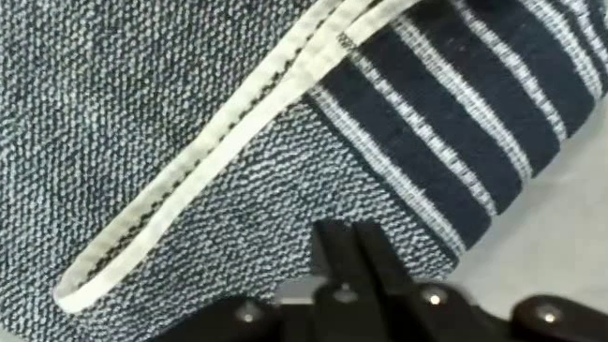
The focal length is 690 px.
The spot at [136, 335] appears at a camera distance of 0.266 meters.
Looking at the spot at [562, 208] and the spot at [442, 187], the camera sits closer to the spot at [442, 187].
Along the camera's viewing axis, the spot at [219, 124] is 0.264 meters out.
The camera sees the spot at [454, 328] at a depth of 0.119 meters.
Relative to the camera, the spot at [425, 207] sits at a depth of 0.284 meters.
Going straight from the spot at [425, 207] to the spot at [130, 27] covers 0.136 meters.
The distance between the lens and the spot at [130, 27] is 0.256 meters.
